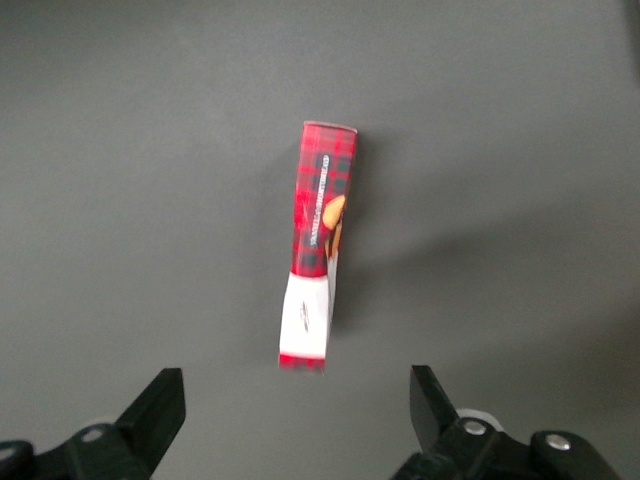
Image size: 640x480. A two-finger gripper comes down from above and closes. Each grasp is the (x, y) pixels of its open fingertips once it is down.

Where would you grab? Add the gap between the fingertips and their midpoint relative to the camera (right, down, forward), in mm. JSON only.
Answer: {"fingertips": [[282, 245], [347, 254]], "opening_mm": 56, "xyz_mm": [-7, 4, 336]}

